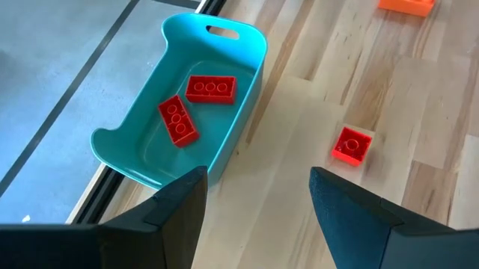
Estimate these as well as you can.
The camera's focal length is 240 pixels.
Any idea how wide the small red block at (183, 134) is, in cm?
about 3.2 centimeters
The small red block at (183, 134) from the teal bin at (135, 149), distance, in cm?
about 6.9 centimeters
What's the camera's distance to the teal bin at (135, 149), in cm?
about 31.3 centimeters
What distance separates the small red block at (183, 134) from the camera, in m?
about 0.303 meters
